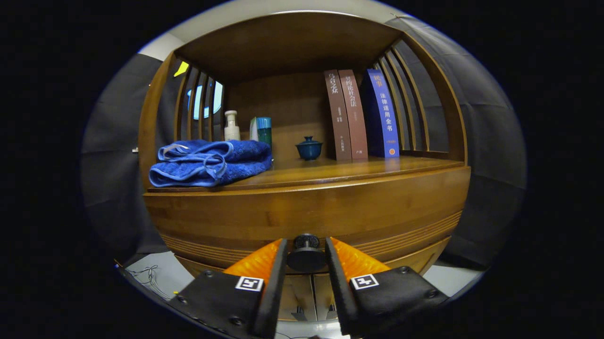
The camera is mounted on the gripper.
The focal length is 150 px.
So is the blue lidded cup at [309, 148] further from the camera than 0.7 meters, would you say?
Nope

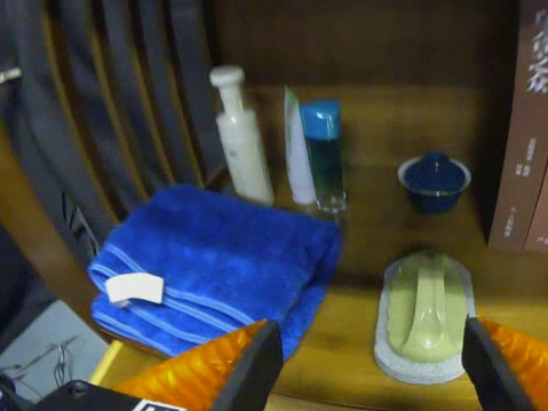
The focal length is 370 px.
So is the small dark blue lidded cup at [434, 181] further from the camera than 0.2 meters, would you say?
Yep

